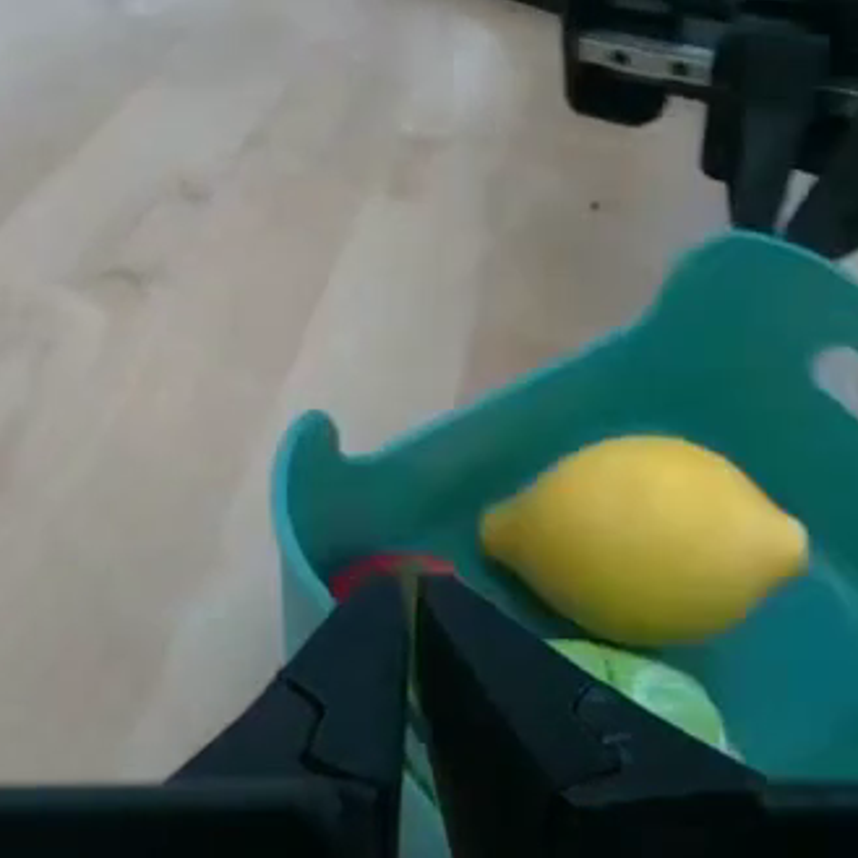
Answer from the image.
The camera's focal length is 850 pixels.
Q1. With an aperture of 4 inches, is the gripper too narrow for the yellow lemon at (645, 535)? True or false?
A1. False.

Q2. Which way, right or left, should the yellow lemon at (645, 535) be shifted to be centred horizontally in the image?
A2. Left.

